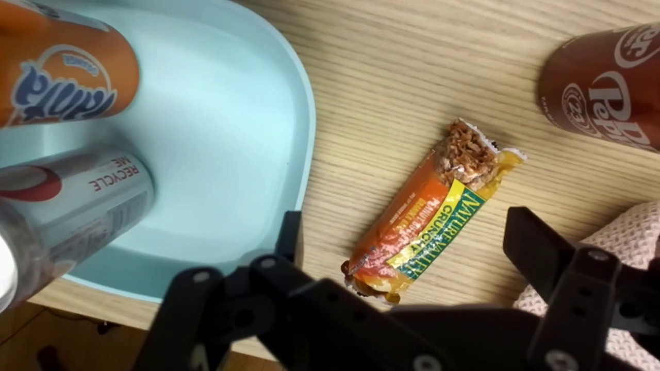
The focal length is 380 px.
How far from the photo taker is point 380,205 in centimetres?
25.3

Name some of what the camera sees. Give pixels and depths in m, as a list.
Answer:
- table [412,57]: 0.226 m

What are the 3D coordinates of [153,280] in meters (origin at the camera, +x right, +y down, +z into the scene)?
(-0.115, 0.061, 0.244)

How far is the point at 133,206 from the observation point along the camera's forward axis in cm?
21.9

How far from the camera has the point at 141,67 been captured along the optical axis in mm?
230

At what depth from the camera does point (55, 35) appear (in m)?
0.160

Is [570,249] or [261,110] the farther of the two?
[261,110]

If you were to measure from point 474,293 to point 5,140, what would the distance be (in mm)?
316

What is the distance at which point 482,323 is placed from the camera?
9.3 cm

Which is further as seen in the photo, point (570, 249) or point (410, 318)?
point (570, 249)

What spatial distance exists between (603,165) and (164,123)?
281 mm

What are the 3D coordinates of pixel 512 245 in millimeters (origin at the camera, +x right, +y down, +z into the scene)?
(74, 25, 155)

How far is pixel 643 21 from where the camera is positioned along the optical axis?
0.715 ft

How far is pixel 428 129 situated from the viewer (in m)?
0.238

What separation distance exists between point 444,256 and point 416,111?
0.102 meters

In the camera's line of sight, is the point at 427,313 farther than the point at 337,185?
No

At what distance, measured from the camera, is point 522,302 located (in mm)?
245

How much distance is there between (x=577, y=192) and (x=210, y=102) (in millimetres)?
243
